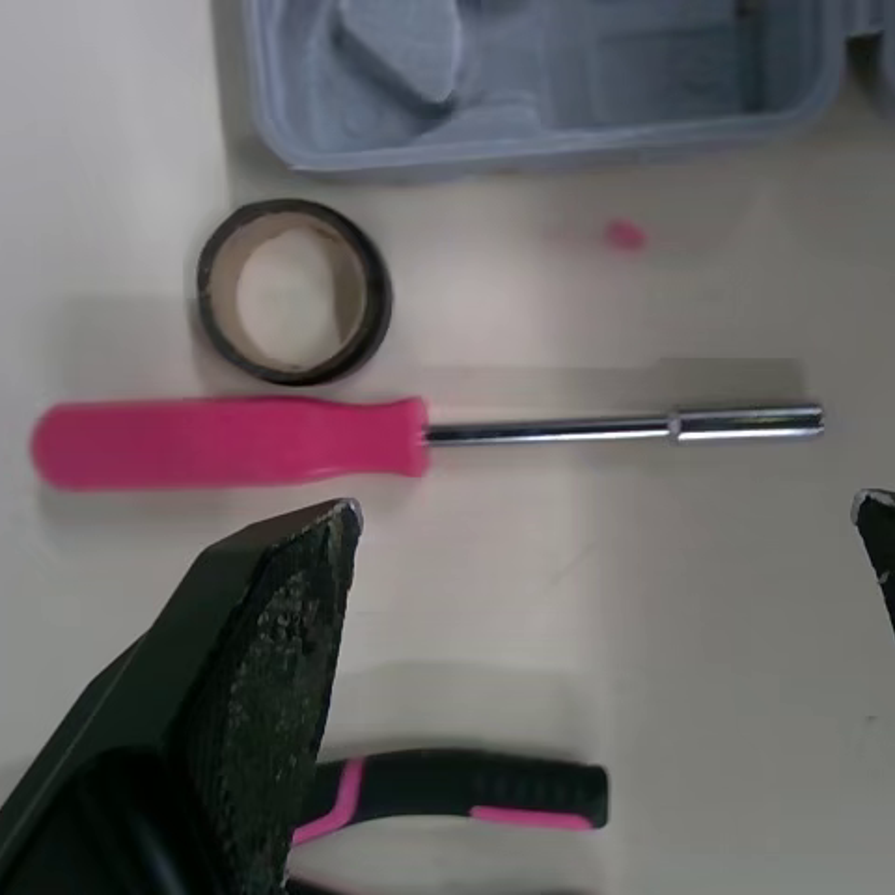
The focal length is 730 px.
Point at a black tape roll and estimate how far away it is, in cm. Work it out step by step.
Position in the image: (364, 316)
Opposite edges: (198, 292), (390, 292)
Size in pixels = 390 - 198 = 192 px
Physical size ≈ 4.1 cm
Depth = focal length * physical size / size in pixels = 730 * 4.1 / 192 = 15.6 cm
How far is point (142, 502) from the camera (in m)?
0.161
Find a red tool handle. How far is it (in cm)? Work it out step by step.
Position in the image: (215, 442)
Opposite edges: (32, 448), (423, 437)
Size in pixels = sqrt((423 - 32)^2 + (448 - 437)^2) = 391 px
Physical size ≈ 8.4 cm
Depth = focal length * physical size / size in pixels = 730 * 8.4 / 391 = 15.7 cm
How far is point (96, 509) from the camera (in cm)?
16.2
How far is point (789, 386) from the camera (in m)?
0.158
